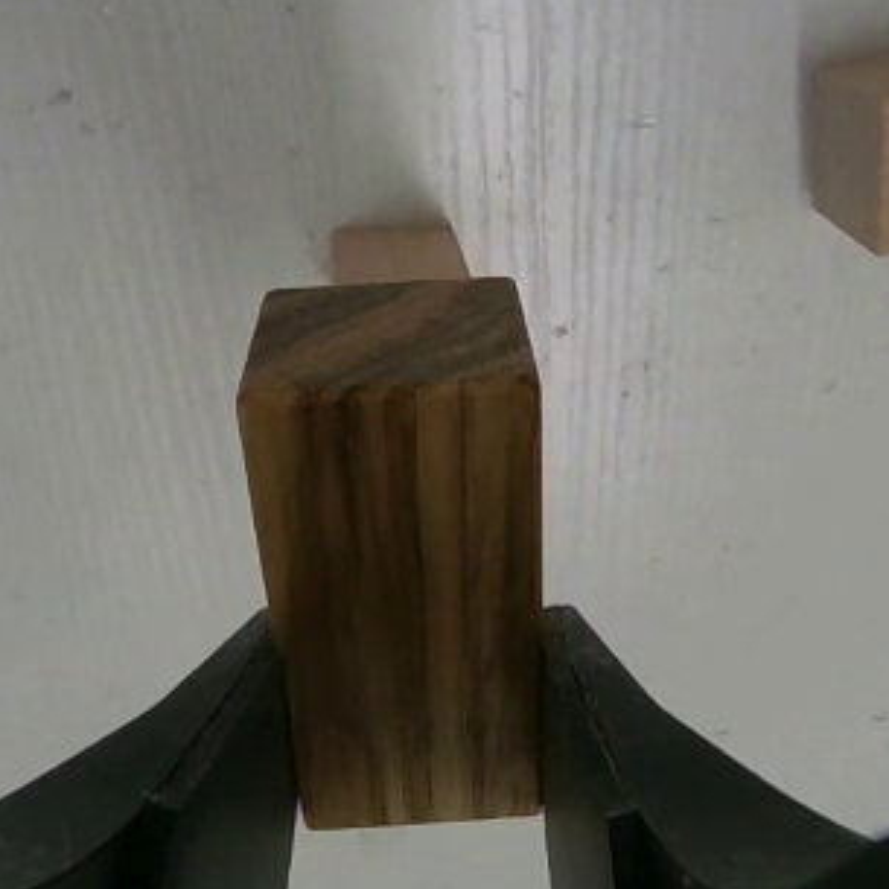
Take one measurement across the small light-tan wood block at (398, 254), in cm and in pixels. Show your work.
Physical size ≈ 2.4 cm
Edges: (332, 257), (461, 252)
Apparent size = √((461 - 332)² + (257 - 252)²) = 129 px
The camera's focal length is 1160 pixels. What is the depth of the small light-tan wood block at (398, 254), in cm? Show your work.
Depth = focal length × physical size / apparent size = 1160 × 2.4 / 129 = 21.6 cm
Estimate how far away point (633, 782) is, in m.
0.088
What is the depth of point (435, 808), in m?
0.139
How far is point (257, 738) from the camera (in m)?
0.114
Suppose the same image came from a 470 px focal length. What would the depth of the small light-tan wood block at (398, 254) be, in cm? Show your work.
Depth = focal length × physical size / apparent size = 470 × 2.4 / 129 = 8.7 cm
